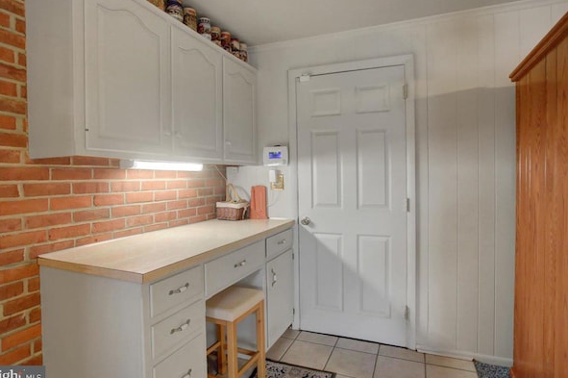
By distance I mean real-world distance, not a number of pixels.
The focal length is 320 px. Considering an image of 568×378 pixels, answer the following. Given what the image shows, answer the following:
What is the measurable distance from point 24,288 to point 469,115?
2601 millimetres

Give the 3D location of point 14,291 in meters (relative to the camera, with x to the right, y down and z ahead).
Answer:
(-1.12, 0.43, 1.35)

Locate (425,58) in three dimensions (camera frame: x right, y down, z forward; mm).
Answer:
(979, -906, 2192)

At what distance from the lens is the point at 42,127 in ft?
4.40

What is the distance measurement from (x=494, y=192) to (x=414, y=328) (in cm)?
108

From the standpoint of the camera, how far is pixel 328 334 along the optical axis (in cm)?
252

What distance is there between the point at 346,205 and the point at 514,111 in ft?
4.06

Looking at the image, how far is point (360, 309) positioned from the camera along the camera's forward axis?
2.42 m

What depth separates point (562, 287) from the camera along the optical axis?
1.31 m

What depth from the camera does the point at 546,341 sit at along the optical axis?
4.82 feet

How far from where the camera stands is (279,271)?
233 centimetres

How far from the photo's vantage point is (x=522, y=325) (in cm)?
180

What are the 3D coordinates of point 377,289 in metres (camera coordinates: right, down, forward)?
(0.69, 0.74, 2.37)

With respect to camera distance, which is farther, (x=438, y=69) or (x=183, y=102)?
(x=438, y=69)

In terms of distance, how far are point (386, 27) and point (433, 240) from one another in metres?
1.55

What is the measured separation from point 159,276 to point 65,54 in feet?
3.13

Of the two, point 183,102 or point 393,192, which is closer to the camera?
point 183,102

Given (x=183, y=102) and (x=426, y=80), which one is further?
(x=426, y=80)

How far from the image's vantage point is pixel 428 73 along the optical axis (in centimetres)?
218

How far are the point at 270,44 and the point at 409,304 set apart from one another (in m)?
2.25

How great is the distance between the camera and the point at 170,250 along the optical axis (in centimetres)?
154
